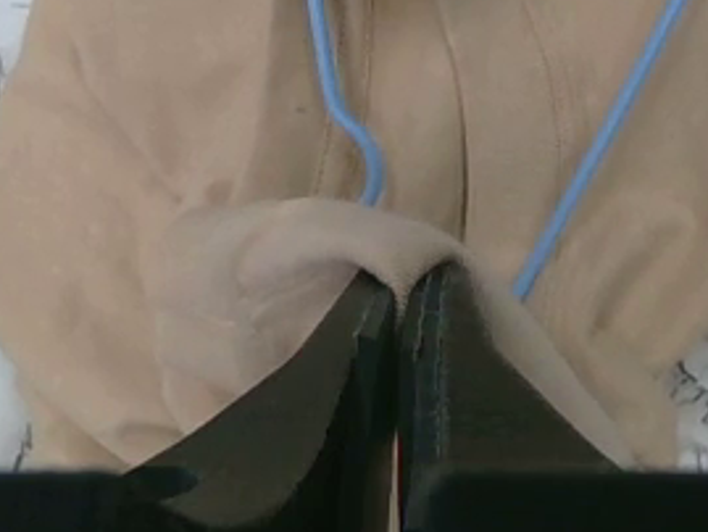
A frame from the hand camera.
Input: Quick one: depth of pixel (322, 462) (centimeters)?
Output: 8.3 centimeters.
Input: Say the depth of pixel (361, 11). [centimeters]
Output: Depth: 26.8 centimeters.
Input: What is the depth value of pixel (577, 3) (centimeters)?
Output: 26.1 centimeters from the camera.
